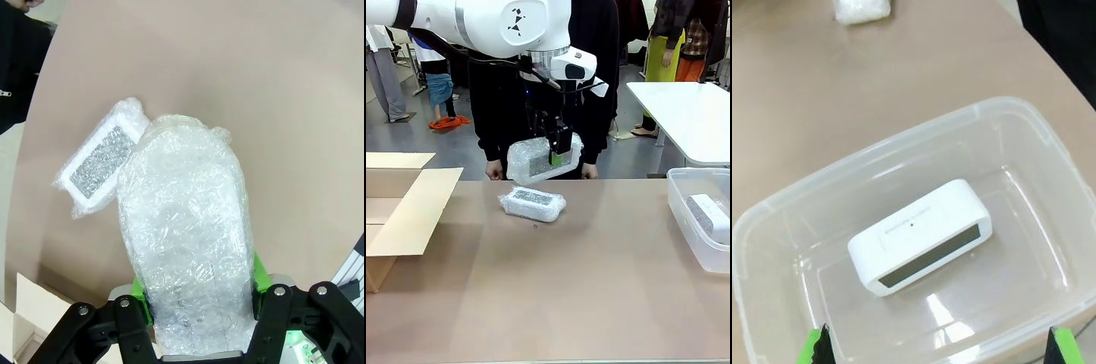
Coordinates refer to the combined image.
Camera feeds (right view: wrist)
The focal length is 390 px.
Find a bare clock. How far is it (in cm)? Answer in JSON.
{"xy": [918, 235], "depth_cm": 35.1}
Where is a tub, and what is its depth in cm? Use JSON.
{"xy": [756, 249], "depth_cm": 38.2}
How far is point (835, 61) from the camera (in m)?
0.560
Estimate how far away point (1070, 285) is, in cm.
37.3
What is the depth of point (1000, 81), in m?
0.481
